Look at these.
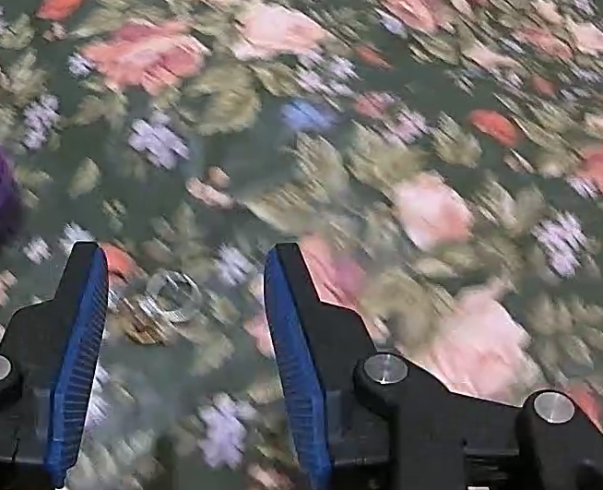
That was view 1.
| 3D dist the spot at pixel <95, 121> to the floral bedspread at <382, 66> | 15.6cm. |
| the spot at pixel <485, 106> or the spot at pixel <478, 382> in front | The spot at pixel <478, 382>. |
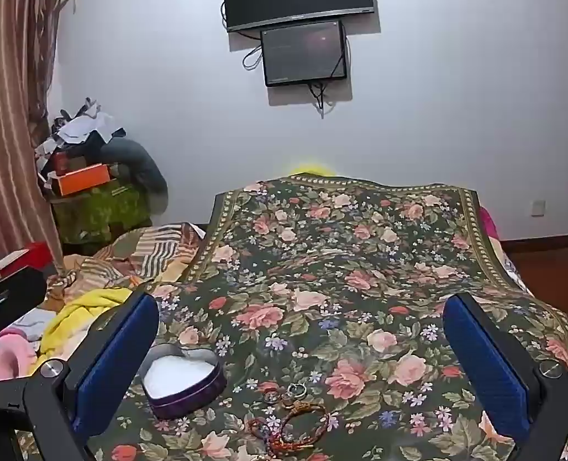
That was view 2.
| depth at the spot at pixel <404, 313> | 41.8cm. |
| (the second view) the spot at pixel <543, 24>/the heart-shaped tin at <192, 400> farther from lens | The spot at pixel <543, 24>. |
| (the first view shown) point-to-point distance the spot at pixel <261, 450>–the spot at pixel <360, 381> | 12.3cm. |
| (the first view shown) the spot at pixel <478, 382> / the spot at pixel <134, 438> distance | 12.7cm. |
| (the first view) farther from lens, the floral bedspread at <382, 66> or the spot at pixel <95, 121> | The floral bedspread at <382, 66>. |
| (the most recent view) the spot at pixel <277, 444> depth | 28.3cm. |
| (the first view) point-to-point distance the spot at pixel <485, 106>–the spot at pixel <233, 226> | 14.7cm. |
